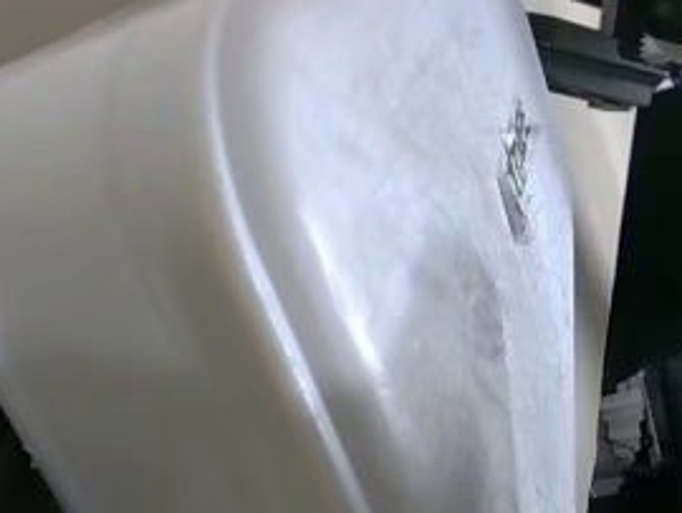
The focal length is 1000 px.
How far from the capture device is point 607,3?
10.97 inches

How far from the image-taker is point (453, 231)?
102 mm

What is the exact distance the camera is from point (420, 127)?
10.0 centimetres

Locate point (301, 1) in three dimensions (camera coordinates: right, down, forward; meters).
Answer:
(-0.003, -0.020, 0.078)

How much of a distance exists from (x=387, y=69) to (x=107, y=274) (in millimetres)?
40

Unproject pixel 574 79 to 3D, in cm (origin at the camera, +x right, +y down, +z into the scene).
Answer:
(6.2, -4.7, 26.5)

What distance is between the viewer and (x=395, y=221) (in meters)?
0.084

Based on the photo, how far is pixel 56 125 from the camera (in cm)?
6.7

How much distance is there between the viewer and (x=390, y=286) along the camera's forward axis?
7.7 centimetres

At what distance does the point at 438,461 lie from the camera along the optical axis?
0.075 m

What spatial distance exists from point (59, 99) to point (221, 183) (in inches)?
0.56

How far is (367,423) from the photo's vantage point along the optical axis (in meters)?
0.068

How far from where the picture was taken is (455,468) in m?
0.079

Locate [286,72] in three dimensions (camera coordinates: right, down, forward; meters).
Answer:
(-0.004, -0.013, 0.071)

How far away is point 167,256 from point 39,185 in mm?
10

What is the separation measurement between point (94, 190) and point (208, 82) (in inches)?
0.40
